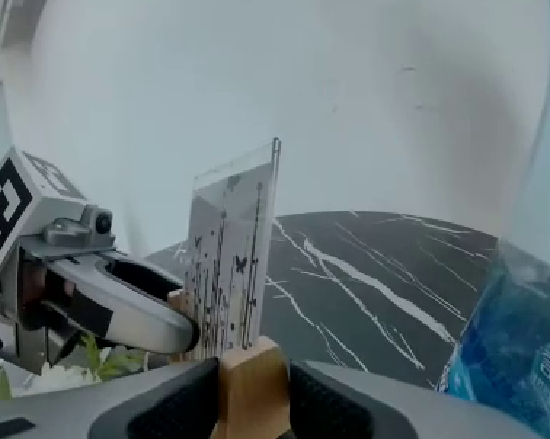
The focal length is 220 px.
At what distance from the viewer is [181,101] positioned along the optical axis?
2.040ft

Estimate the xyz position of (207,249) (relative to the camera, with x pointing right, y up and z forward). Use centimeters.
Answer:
(-3.7, -1.6, 11.7)

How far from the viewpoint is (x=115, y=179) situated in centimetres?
93.1

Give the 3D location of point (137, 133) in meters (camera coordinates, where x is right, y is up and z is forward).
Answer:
(-0.521, 0.355, 0.754)

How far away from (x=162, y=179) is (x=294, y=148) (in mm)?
522

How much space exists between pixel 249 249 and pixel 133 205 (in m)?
1.043

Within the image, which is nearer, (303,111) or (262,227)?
(262,227)

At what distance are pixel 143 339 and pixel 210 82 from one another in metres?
0.653

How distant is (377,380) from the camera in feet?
0.228

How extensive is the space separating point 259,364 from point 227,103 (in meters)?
0.618

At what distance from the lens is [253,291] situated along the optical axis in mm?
95

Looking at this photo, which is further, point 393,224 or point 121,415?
point 393,224

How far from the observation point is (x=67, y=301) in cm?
9.4

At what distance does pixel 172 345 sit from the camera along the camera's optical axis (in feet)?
0.334

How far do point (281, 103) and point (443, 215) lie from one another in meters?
0.429

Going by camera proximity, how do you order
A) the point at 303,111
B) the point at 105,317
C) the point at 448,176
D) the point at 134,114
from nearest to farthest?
1. the point at 105,317
2. the point at 448,176
3. the point at 303,111
4. the point at 134,114

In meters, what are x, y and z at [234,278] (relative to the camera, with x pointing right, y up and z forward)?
(-0.019, -0.028, 0.102)

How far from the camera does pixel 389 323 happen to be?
0.174 meters

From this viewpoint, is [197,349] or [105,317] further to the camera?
[197,349]

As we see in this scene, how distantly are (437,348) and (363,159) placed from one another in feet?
1.314

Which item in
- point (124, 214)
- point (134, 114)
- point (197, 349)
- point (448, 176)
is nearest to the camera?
point (197, 349)

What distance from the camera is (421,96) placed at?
0.369 meters

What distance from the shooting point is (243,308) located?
97 millimetres
